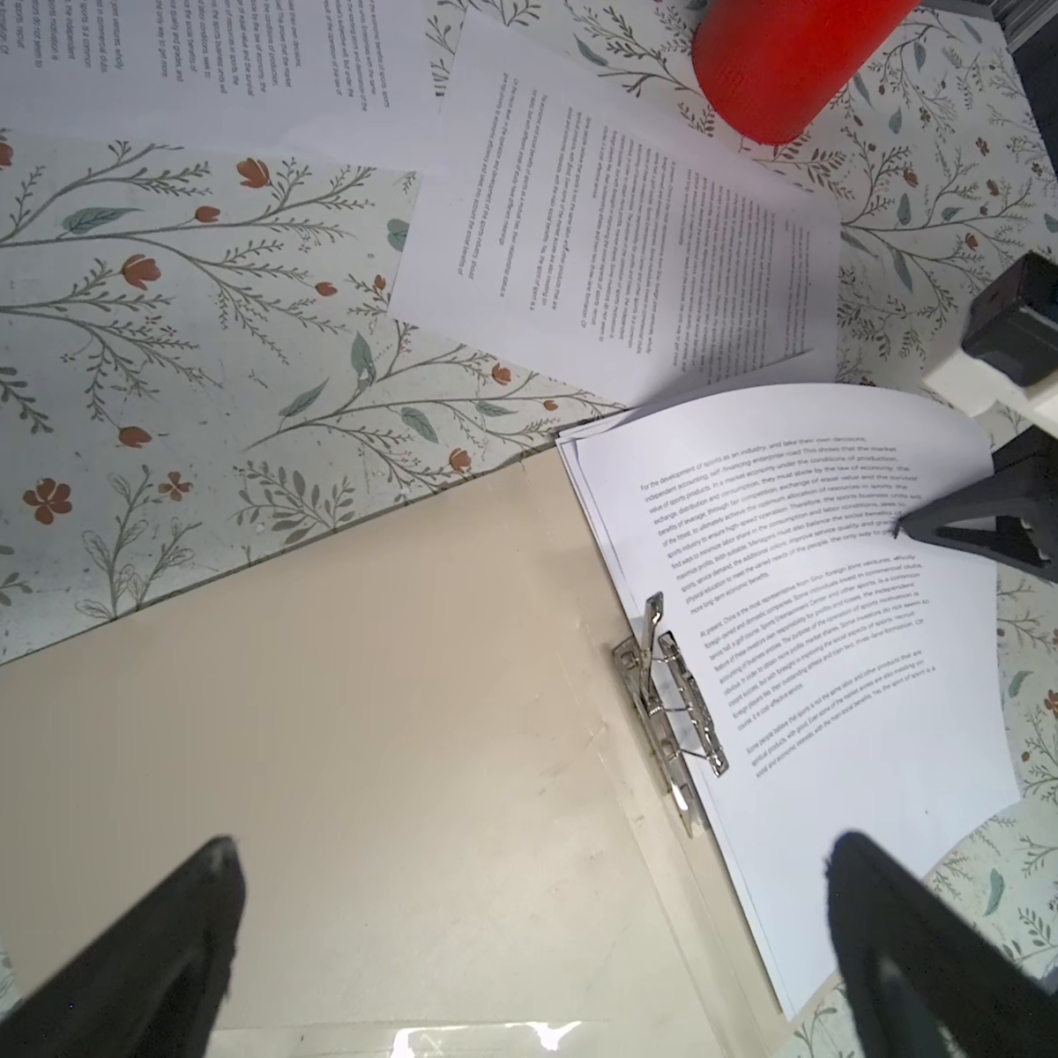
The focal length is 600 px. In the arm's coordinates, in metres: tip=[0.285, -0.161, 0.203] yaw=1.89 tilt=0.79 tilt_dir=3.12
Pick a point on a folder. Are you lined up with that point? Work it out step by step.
Folder: at (389, 707)
Spot straight below the gripper: (392, 763)
Offset right in the image ≈ -0.002 m
Offset up in the image ≈ 0.022 m
Image right, in the arm's axes = (cos(yaw), sin(yaw)) = (cos(1.89), sin(1.89)) = (-0.314, 0.949)
Image up, in the arm's axes = (-sin(yaw), cos(yaw)) = (-0.949, -0.314)
Move = offset right × image right + offset up × image up = -0.002 × (-0.314, 0.949) + 0.022 × (-0.949, -0.314) = (-0.020, -0.009) m
Goal = tip + move = (0.285, -0.161) + (-0.020, -0.009) = (0.265, -0.170) m
Length of the move = √((-0.020)² + (-0.009)²) = 0.022 m
Lined up (within 0.02 m)? 0.022 ≥ 0.02, so no
